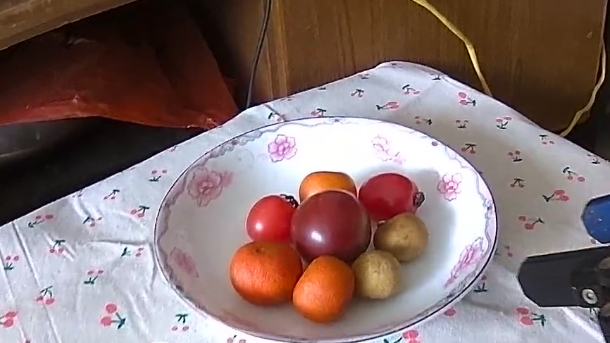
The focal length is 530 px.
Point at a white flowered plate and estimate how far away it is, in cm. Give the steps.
Location: (202, 215)
Endpoints: (155, 231), (496, 231)
Span in the image = 496 - 155 = 341 px
Real span ≈ 17.3 cm
Depth = focal length * real span / span in the image = 530 * 17.3 / 341 = 26.9 cm
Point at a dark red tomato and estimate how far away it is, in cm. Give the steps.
Location: (331, 221)
Endpoints: (292, 221), (371, 229)
Span in the image = sqrt((371 - 292)^2 + (229 - 221)^2) = 79 px
Real span ≈ 3.8 cm
Depth = focal length * real span / span in the image = 530 * 3.8 / 79 = 25.5 cm
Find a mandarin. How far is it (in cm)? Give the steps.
Location: (264, 272)
Endpoints: (229, 273), (302, 273)
Span in the image = 302 - 229 = 73 px
Real span ≈ 3.4 cm
Depth = focal length * real span / span in the image = 530 * 3.4 / 73 = 24.7 cm
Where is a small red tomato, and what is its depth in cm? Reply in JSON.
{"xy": [268, 218], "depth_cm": 27.1}
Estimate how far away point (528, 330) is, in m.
0.23
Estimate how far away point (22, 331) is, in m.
0.26
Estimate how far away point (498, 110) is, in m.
0.37
